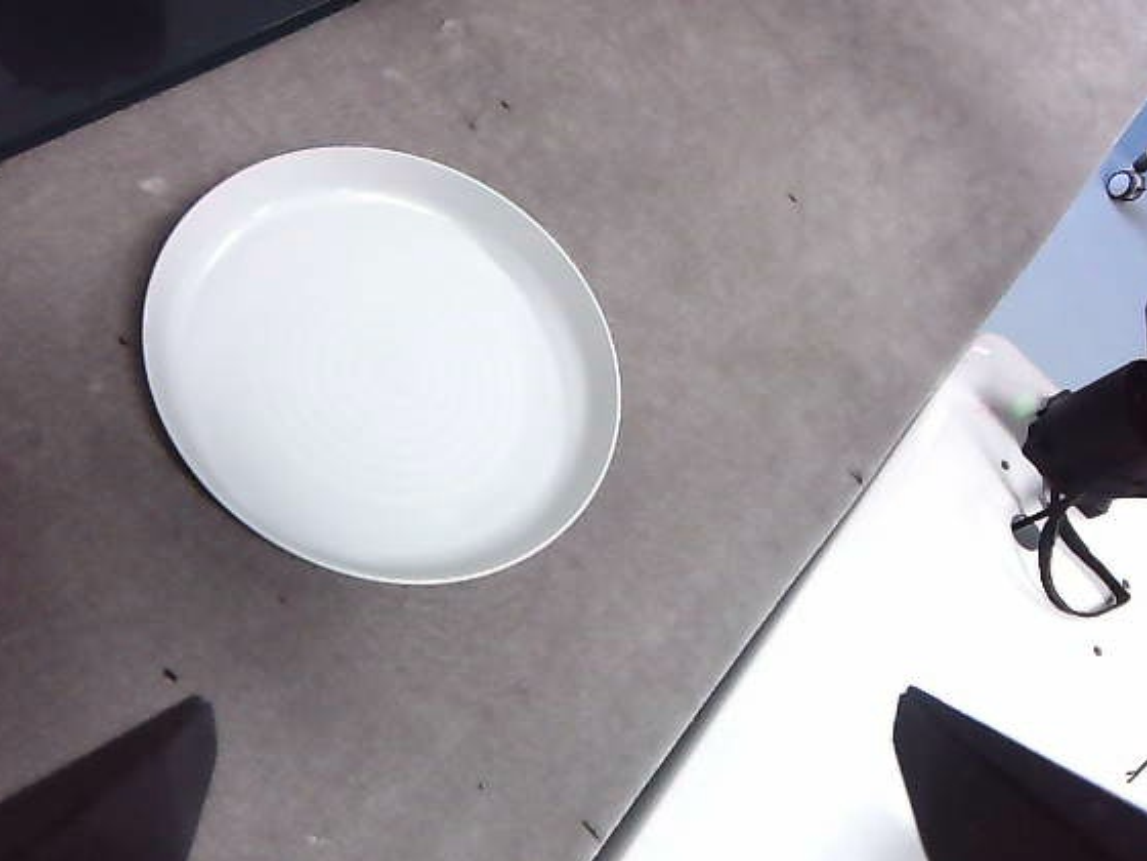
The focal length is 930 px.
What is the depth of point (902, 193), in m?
0.554
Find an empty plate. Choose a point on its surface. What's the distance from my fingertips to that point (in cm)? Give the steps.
Where the fingertips would meet: at (565, 716), depth ≈ 12.3 cm
Empty plate: at (379, 359), depth ≈ 37.6 cm
Ahead = object depth - fingertip depth = 37.6 - 12.3 = 25.3 cm
Right of the fingertips ≈ -7.3 cm
Down from the fingertips ≈ -8.4 cm
Distance = sqrt(ahead^2 + right^2 + down^2) = sqrt(25.3^2 + (-7.3)^2 + (-8.4)^2) = 27.6 cm
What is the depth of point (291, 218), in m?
0.379
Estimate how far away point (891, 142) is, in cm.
56.8
